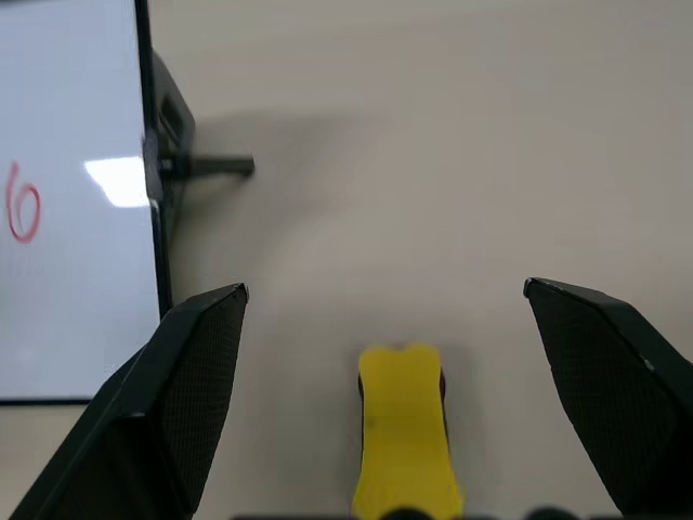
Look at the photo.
I need to know if the eraser at 402,428 is closer than 38cm to the camera.
Options: No | Yes
-> Yes
Pixel 616,414: more than 3.1cm from the lens or not?
Options: No | Yes
-> Yes
camera to pixel 425,380 distance pls
Options: 17.1cm | 6.3cm | 10.4cm | 3.8cm
-> 17.1cm
Find the distance between the eraser at 402,428 and pixel 682,386.
Options: 2.7cm | 5.7cm | 11.7cm
-> 11.7cm
In this picture, how far from the camera is pixel 417,417?
Options: 9.6cm | 16.5cm
-> 16.5cm
